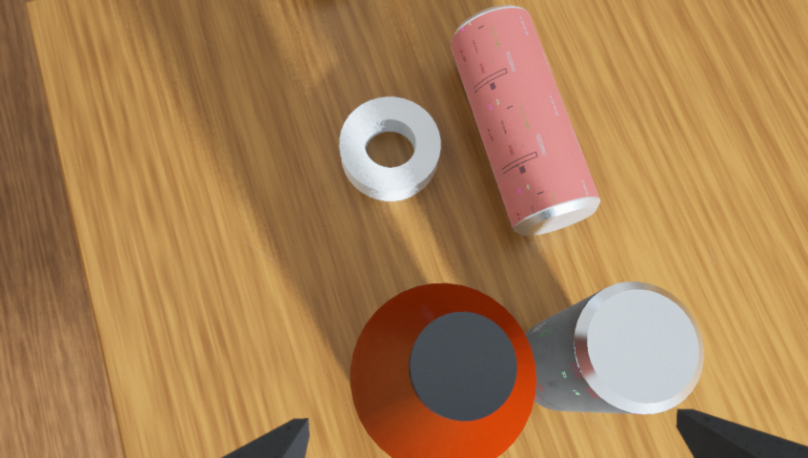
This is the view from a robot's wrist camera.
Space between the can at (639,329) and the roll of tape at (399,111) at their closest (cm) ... 10.8 centimetres
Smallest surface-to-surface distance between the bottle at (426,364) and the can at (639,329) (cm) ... 2.1 centimetres
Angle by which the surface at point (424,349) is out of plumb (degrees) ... 90°
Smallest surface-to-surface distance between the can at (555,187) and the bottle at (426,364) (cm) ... 6.9 centimetres
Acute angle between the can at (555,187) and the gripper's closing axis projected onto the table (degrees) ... 75°
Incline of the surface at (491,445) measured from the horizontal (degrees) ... 63°
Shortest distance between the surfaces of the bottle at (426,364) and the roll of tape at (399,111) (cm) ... 8.0 centimetres
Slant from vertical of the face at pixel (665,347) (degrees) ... 90°
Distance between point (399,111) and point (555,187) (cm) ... 11.0 centimetres
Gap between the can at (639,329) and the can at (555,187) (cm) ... 5.1 centimetres
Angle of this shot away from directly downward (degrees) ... 15°
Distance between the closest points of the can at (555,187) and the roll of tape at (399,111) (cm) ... 2.4 centimetres
